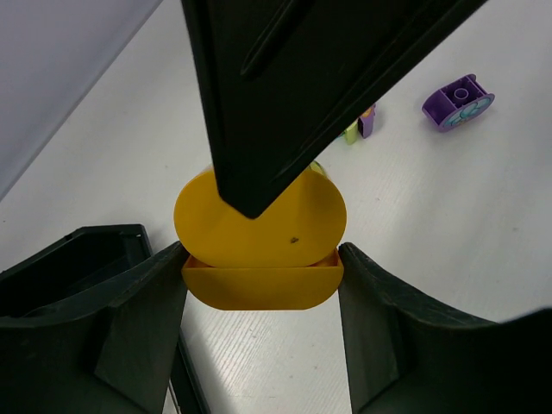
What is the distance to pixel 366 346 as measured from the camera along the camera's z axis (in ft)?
0.313

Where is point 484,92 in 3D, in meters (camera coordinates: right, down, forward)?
(0.221, -0.125, 0.349)

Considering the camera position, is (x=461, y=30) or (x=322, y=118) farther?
(x=461, y=30)

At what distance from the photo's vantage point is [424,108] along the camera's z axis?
14.22 inches

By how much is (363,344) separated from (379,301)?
0.073 ft

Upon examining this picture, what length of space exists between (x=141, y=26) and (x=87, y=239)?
1.332ft

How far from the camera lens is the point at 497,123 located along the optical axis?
0.362m

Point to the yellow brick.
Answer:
(259, 220)

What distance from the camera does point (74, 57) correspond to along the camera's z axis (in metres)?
0.527

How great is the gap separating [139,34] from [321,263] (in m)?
0.582

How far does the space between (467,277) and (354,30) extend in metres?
0.322

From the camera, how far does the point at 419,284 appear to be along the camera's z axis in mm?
326

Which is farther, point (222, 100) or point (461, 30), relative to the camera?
point (461, 30)

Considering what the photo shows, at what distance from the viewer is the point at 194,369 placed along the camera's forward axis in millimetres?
324

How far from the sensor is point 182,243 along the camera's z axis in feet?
0.461

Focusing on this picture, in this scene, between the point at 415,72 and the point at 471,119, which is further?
the point at 415,72

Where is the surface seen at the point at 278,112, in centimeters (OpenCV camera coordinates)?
(0.1, -2.2, 7.5)

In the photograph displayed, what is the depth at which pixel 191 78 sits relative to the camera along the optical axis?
491 mm
